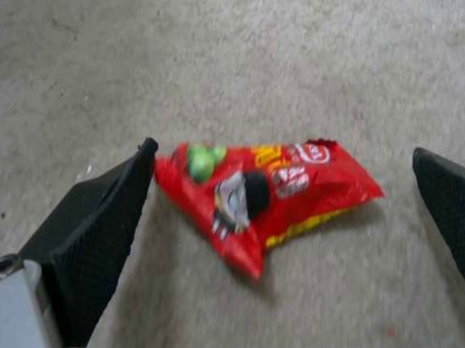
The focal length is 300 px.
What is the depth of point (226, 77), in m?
0.158
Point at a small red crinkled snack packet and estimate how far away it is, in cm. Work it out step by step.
Pixel: (274, 193)
Edge pixels: (196, 226), (325, 139)
Size in the image = sqrt((325 - 196)**2 + (226 - 139)**2) = 156 px
Physical size ~ 5.6 cm
Depth = focal length * physical size / size in the image = 300 * 5.6 / 156 = 10.8 cm
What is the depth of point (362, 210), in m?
0.119
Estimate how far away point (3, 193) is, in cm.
12.3
